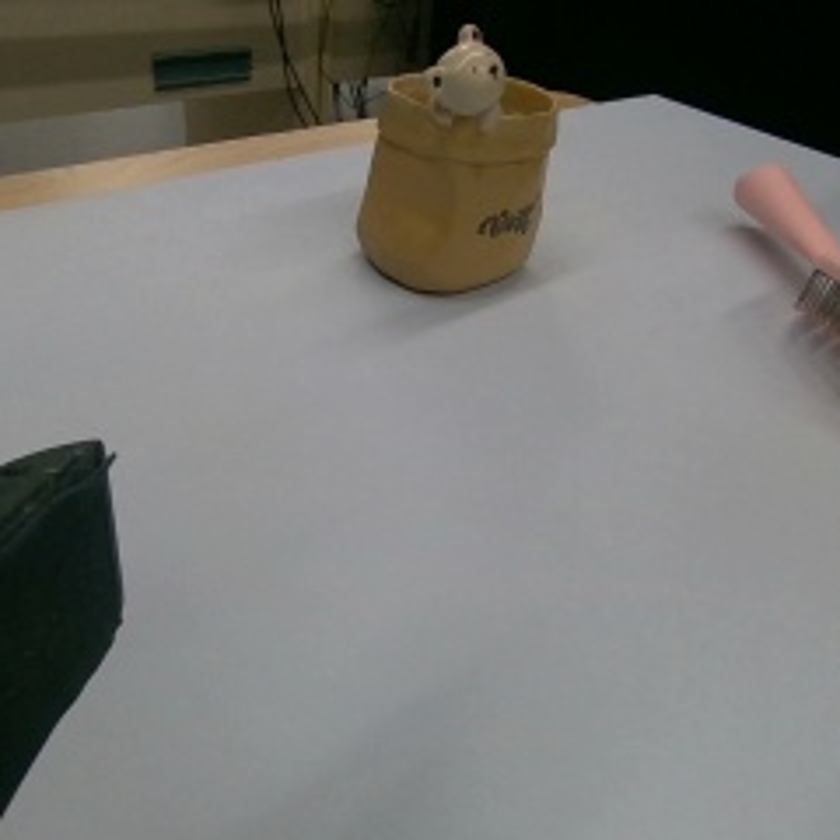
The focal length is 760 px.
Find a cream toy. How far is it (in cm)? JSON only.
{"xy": [467, 78], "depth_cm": 27.8}
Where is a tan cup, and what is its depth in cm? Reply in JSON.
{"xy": [456, 180], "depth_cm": 30.7}
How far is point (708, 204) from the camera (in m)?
0.472
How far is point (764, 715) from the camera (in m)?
0.186
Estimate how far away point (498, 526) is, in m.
0.229
